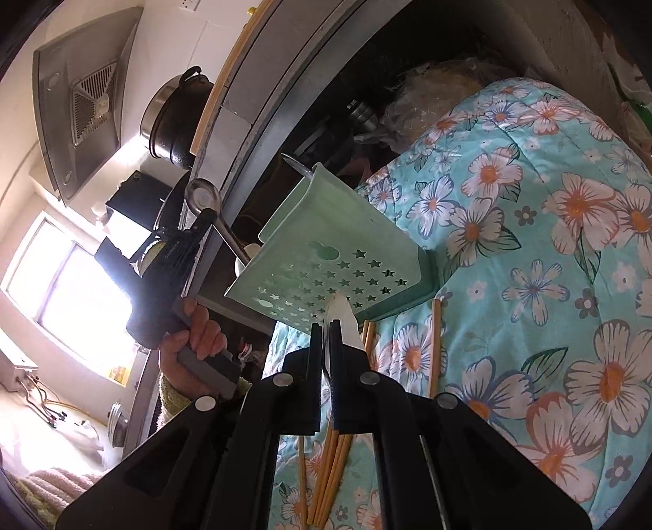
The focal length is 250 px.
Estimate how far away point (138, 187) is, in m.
1.086
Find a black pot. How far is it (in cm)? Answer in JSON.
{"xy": [170, 118], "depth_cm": 46.7}
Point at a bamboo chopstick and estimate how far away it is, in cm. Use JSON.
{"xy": [435, 354], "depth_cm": 16.4}
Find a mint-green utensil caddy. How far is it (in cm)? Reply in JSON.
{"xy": [327, 241], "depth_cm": 18.3}
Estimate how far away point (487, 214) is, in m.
0.175
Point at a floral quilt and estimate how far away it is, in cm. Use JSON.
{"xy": [528, 199], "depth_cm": 13.9}
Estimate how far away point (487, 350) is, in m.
0.131
